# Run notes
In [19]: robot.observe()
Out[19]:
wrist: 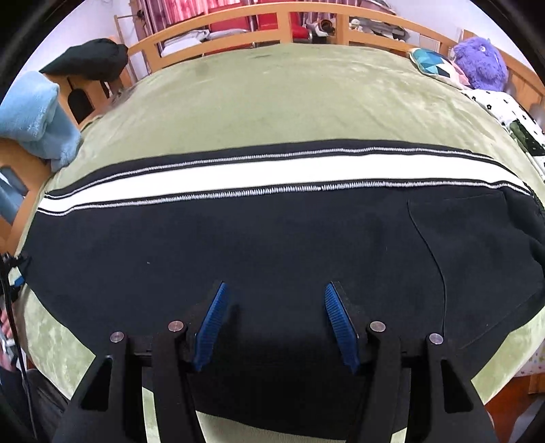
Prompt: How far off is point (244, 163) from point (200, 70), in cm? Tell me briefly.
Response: Looks like 72.5 centimetres.

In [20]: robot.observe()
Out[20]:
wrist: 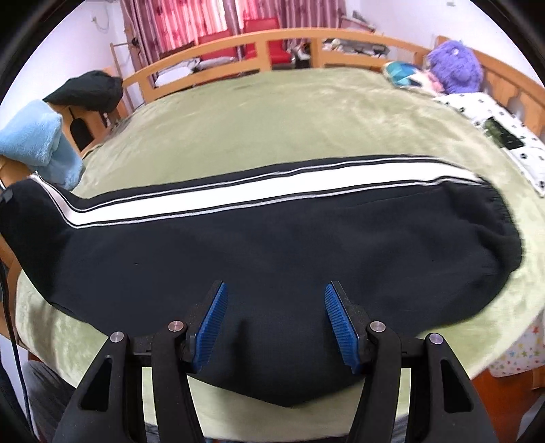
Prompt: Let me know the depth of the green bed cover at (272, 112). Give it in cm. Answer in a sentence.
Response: The depth is 49.5 centimetres.

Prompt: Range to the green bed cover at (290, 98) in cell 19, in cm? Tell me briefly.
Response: Close to 34.9 centimetres.

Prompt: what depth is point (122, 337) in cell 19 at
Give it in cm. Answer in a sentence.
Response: That's 6.1 centimetres.

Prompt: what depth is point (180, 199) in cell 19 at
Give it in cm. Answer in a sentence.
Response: It's 19.4 centimetres away.

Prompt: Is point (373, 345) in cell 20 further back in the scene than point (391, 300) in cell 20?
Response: No

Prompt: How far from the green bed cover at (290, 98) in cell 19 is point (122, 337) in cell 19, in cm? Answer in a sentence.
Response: It comes to 42.6 centimetres.

